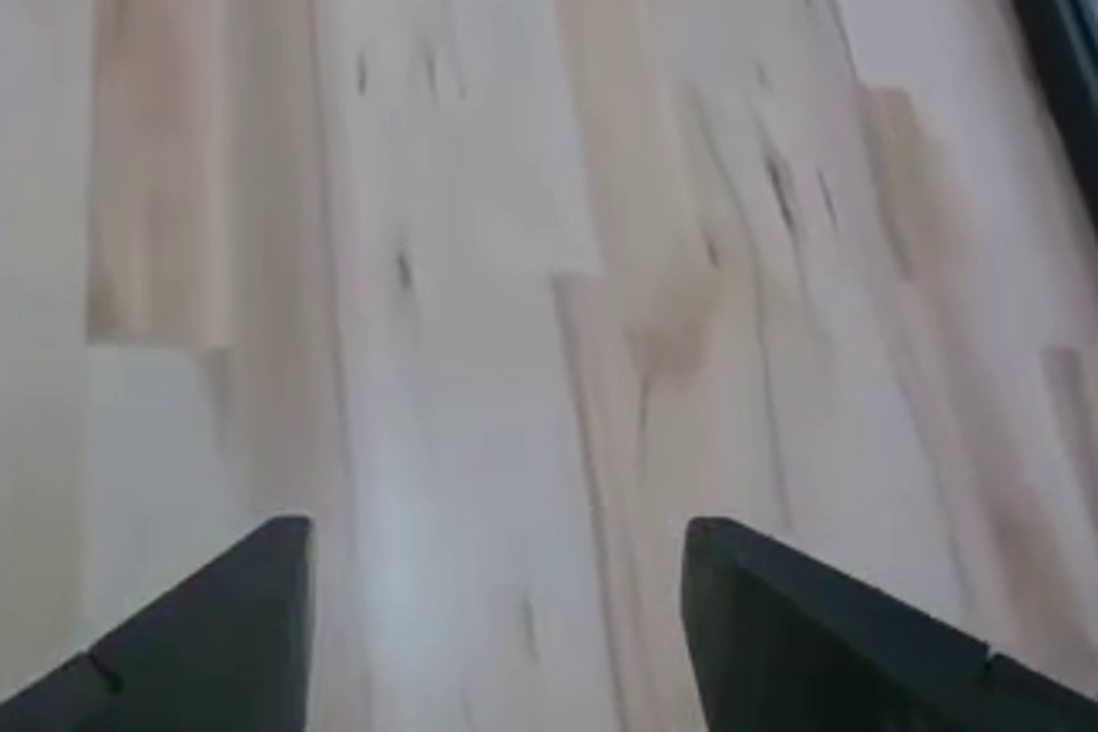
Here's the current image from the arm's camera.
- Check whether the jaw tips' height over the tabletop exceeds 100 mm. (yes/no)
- yes
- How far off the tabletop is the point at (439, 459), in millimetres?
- 0 mm
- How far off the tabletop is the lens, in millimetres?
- 316 mm
